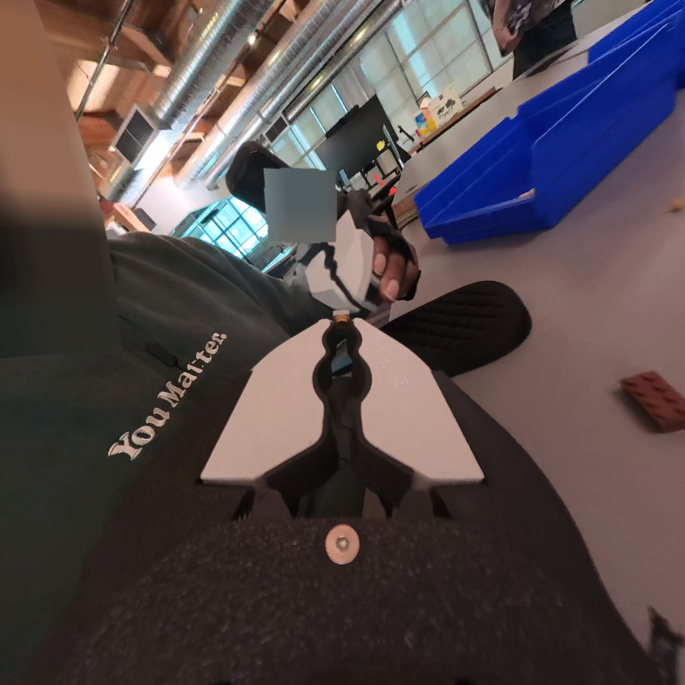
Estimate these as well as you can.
Who is nearer to the camera, the reddish-brown plate located at (656, 404) or pixel (157, 118)?
Answer: the reddish-brown plate located at (656, 404)
Who is nearer to the camera, pixel (480, 568) or pixel (76, 374)?
Answer: pixel (480, 568)
Who is nearer to the camera, pixel (512, 456) or pixel (283, 34)?
Answer: pixel (512, 456)
Who is nearer to the camera, pixel (461, 20) or pixel (467, 472)?
Answer: pixel (467, 472)
